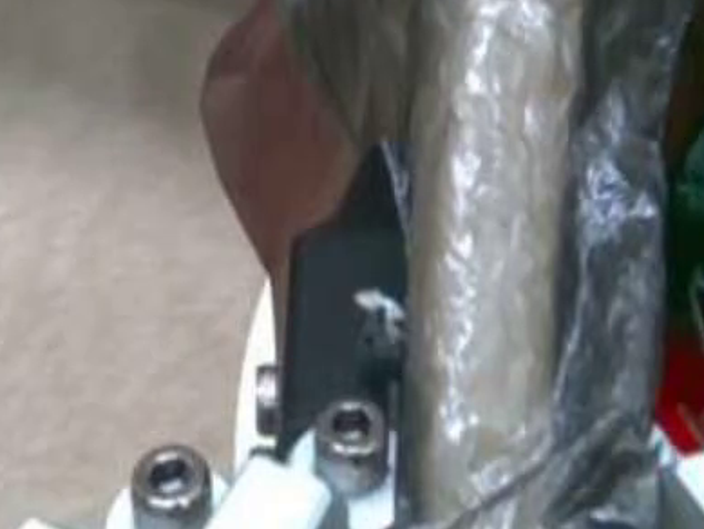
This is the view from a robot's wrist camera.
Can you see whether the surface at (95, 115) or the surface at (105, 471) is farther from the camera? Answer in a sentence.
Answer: Of the surface at (95, 115) and the surface at (105, 471), the one with the larger depth is the surface at (95, 115).
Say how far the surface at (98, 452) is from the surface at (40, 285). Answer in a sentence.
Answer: The estimated distance from the surface at (40, 285) to the surface at (98, 452) is 7.8cm.
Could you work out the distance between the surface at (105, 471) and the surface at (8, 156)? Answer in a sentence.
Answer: Measured in 3D, the distance from the surface at (105, 471) to the surface at (8, 156) is 15.3cm.
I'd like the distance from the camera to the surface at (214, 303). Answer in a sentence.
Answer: The image puts the surface at (214, 303) at a depth of 47.3cm.
